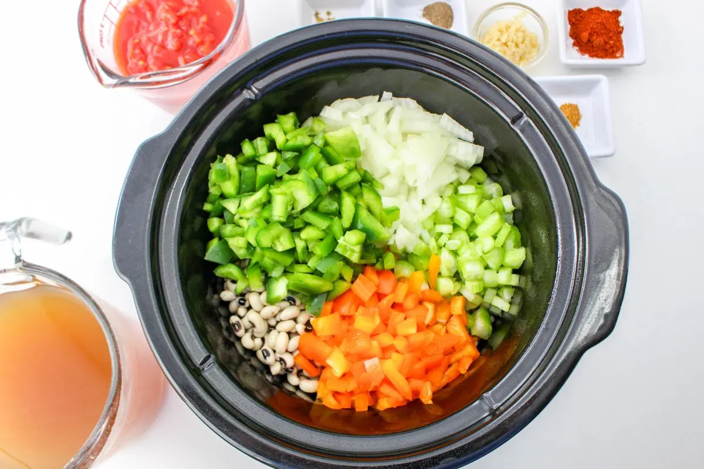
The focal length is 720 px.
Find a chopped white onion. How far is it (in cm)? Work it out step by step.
Position in the image: (406, 155)
Edge pixels: (364, 97), (441, 203)
Apparent size = sqrt((441 - 364)^2 + (203 - 97)^2) = 131 px
Real size: about 9.1 cm
Depth = focal length * real size / apparent size = 720 * 9.1 / 131 = 50.0 cm
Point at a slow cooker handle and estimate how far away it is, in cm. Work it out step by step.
Position in the image: (604, 265)
Edge pixels: (594, 345), (609, 190)
Apparent size = sqrt((609 - 594)^2 + (345 - 190)^2) = 156 px
Real size: about 9.3 cm
Depth = focal length * real size / apparent size = 720 * 9.3 / 156 = 42.9 cm
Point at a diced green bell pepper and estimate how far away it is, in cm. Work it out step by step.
Position in the image: (308, 283)
Edge pixels: (288, 279), (331, 288)
Apparent size = sqrt((331 - 288)^2 + (288 - 279)^2) = 44 px
Real size: about 2.9 cm
Depth = focal length * real size / apparent size = 720 * 2.9 / 44 = 47.5 cm
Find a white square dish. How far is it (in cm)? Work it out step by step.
Position in the image: (588, 108)
Edge pixels: (565, 76), (613, 153)
Apparent size = sqrt((613 - 565)^2 + (153 - 76)^2) = 91 px
Real size: about 7.1 cm
Depth = focal length * real size / apparent size = 720 * 7.1 / 91 = 56.2 cm
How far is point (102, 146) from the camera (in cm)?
57.1
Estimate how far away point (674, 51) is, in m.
0.587
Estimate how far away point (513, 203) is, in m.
0.504
